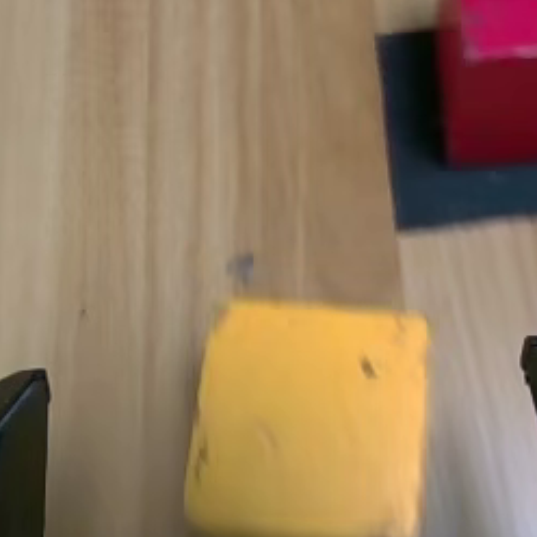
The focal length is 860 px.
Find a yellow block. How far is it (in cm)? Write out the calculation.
Position in the image: (306, 451)
Edge pixels: (195, 418), (424, 435)
Apparent span = sqrt((424 - 195)^2 + (435 - 418)^2) = 230 px
True span ≈ 3.9 cm
Depth = focal length * true span / apparent span = 860 * 3.9 / 230 = 14.6 cm
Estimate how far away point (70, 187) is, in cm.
21.4
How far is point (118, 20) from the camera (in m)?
0.228
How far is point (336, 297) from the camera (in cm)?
19.4
